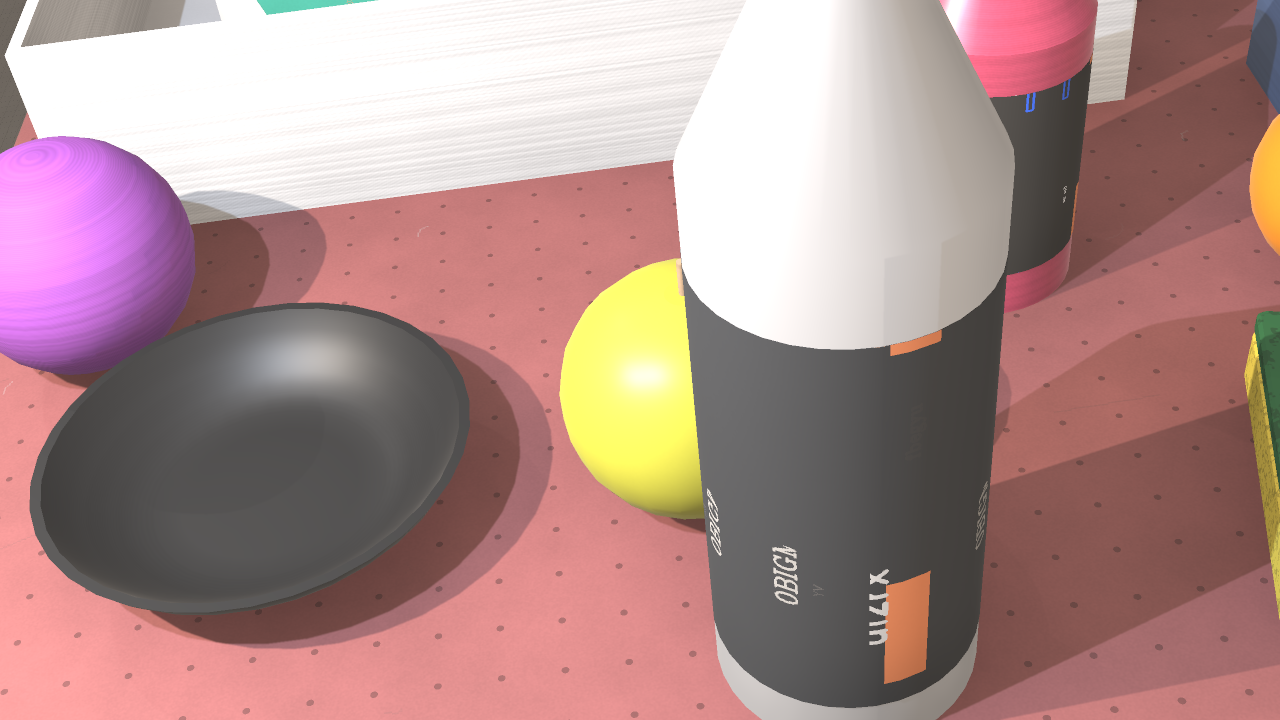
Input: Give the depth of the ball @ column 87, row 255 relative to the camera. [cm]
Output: around 45.8 cm
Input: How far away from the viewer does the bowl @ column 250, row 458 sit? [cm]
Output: around 46.3 cm
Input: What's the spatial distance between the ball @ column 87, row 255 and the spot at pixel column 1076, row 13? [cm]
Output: around 28.9 cm
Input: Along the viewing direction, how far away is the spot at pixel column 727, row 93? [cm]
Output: around 28.5 cm
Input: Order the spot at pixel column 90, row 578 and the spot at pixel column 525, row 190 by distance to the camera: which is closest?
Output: the spot at pixel column 90, row 578
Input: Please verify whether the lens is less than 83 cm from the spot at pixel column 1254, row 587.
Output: yes
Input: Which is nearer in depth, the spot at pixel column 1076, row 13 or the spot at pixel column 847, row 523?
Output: the spot at pixel column 847, row 523
